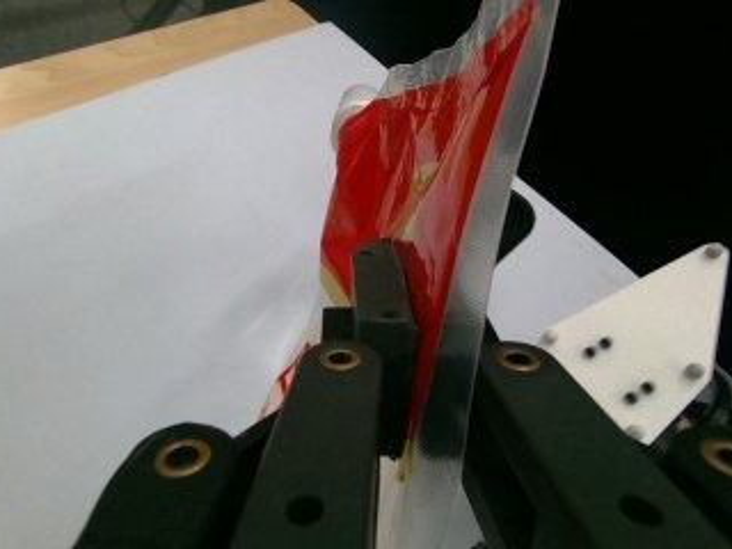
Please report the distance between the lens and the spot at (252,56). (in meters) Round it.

0.51

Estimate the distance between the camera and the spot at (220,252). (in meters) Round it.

0.37

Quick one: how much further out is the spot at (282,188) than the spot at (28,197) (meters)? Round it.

0.10

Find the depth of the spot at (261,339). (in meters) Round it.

0.35

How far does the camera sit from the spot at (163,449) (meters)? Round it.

0.06

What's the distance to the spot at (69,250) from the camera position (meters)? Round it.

0.32

